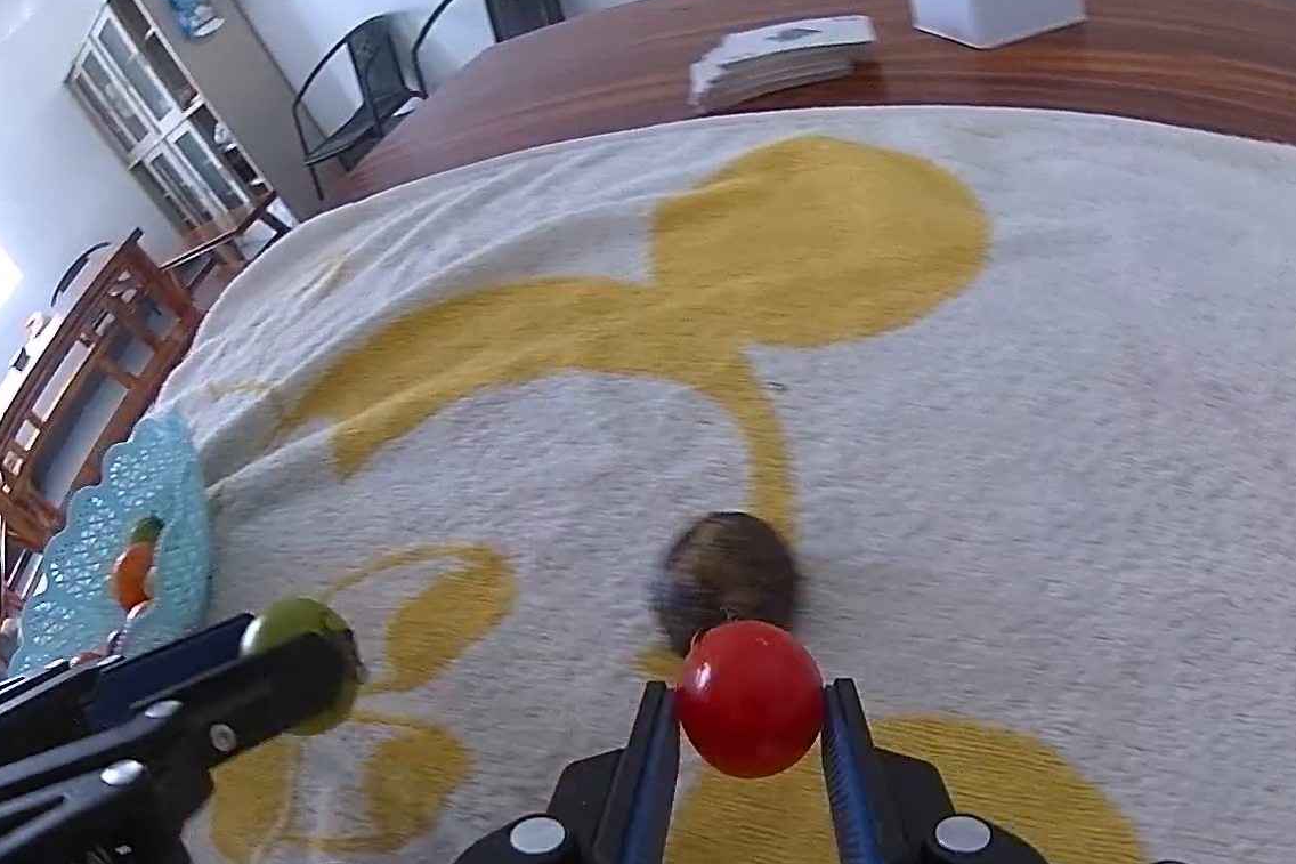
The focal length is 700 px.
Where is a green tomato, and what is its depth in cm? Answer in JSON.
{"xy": [297, 616], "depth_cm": 14.6}
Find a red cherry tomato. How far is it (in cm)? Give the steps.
Location: (746, 694)
Endpoints: (749, 621), (749, 777)
Size in the image = 777 - 621 = 156 px
True size ~ 2.7 cm
Depth = focal length * true size / size in the image = 700 * 2.7 / 156 = 12.1 cm
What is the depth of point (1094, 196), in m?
0.240
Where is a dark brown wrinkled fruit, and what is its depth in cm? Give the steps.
Location: (728, 565)
Endpoints: (652, 595), (793, 561)
Size in the image = sqrt((793 - 652)**2 + (595 - 561)**2) = 145 px
True size ~ 3.7 cm
Depth = focal length * true size / size in the image = 700 * 3.7 / 145 = 17.9 cm
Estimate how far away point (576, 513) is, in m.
0.225
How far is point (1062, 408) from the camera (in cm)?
19.6
